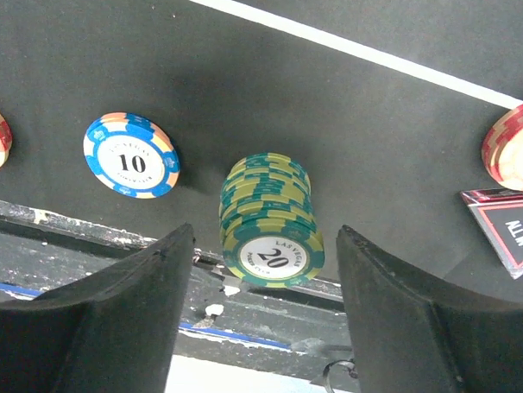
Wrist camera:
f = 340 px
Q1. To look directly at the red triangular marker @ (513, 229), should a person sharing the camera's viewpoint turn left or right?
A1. right

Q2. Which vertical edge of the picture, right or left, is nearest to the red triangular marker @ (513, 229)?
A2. right

